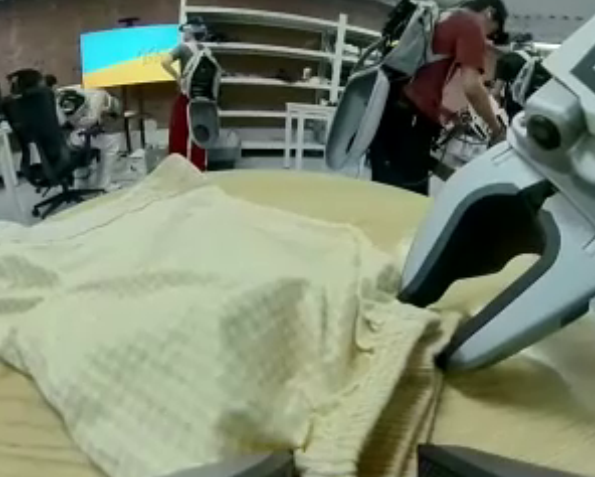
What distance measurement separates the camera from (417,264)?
0.575 ft

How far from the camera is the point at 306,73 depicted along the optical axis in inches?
160.82

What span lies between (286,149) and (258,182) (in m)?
3.55

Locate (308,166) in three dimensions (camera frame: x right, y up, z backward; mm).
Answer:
(131, 934, -3967)

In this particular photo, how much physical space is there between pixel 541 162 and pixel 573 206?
0.091 ft

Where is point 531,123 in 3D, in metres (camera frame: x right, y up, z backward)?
(0.103, 0.058, -0.114)

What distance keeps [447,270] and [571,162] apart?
0.09 metres

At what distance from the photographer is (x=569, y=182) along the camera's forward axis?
10.6 cm

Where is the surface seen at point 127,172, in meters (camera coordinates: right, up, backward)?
(-1.951, 0.805, -3.426)

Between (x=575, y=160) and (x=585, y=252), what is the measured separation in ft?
0.14

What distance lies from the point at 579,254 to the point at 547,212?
2.5 centimetres

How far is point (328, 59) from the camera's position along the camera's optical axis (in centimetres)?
403.3

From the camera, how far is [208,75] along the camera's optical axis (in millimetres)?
2725

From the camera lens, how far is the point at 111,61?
3.42 meters

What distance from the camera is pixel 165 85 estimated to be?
397.0cm

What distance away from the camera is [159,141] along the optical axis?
14.002 feet

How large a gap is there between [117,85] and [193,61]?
1.78 metres

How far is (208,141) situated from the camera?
9.771 ft
